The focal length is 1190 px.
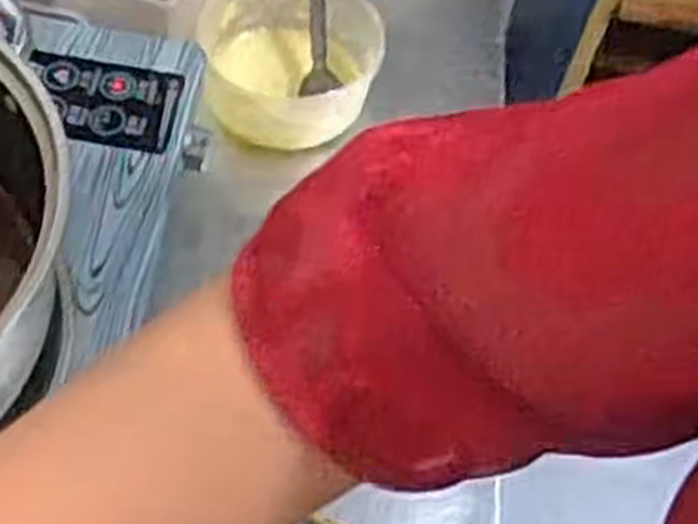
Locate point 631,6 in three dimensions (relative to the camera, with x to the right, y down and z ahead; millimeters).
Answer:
(251, -229, 1077)

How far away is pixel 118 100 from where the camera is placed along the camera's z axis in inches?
25.57

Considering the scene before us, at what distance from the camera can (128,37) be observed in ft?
2.199

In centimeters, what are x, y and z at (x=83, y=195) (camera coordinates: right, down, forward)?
(-13.6, -3.4, 60.0)

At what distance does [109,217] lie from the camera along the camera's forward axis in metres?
0.600

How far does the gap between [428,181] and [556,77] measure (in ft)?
2.577

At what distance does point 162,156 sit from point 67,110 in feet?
0.208

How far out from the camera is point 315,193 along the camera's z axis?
34.4 cm

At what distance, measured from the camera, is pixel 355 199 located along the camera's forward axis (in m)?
0.336

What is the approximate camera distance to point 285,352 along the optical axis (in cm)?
32.4

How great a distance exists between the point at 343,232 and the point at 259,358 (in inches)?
1.64

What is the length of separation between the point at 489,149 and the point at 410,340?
0.193 feet

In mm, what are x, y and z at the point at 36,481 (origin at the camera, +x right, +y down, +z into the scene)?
(-89, 62, 336)

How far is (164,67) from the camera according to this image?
0.667 meters

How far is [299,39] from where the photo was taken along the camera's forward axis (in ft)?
2.502

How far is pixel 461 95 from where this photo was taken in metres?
0.864
